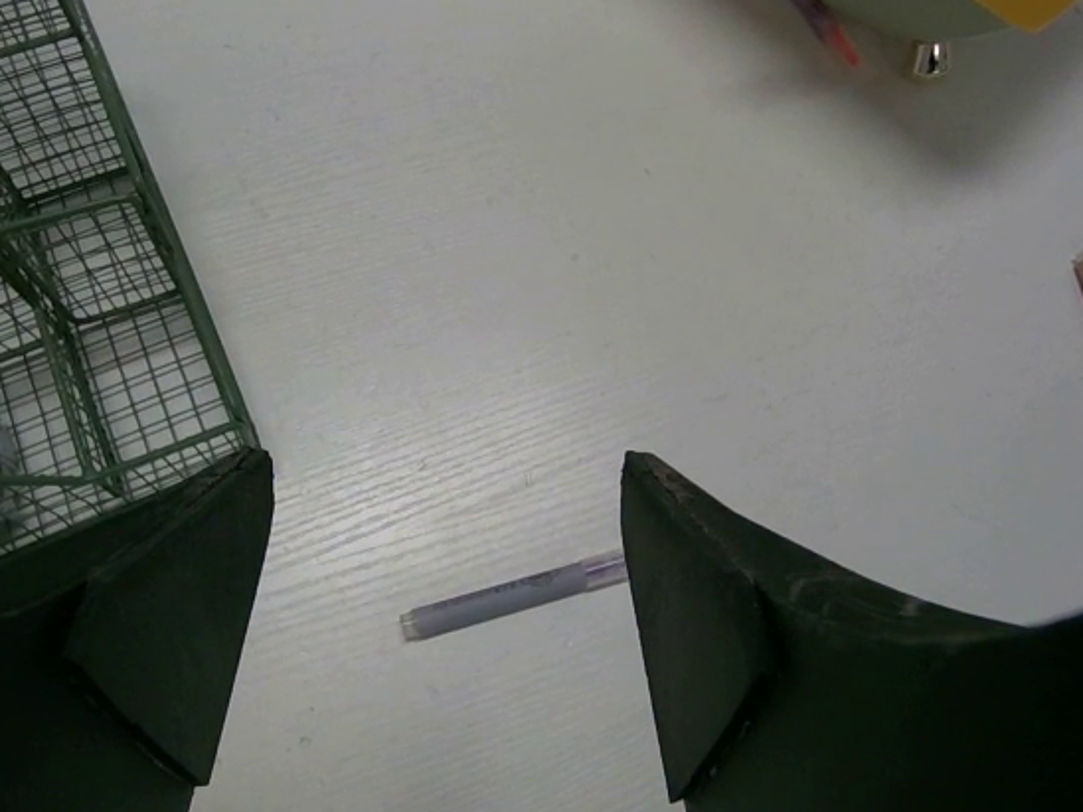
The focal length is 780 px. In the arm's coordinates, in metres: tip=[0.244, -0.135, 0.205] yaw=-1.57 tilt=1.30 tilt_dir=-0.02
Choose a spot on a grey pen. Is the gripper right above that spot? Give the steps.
Grey pen: pixel (443, 617)
Spot straight below the gripper: (418, 606)
Offset right in the picture: about 0.011 m
Offset up in the picture: about -0.005 m
Picture right, in the arm's axes = (cos(yaw), sin(yaw)) = (cos(-1.57), sin(-1.57)) = (0.001, -1.000)
Picture up, in the arm's axes = (-sin(yaw), cos(yaw)) = (1.000, 0.001)
Move = offset right * picture right + offset up * picture up = 0.011 * (0.001, -1.000) + (-0.005) * (1.000, 0.001) = (-0.005, -0.011) m
Goal = tip + move = (0.244, -0.135) + (-0.005, -0.011) = (0.239, -0.146) m
Distance to move = sqrt((-0.005)^2 + (-0.011)^2) = 0.012 m
Lined up (within 0.02 m)? 0.012 < 0.02, so yes
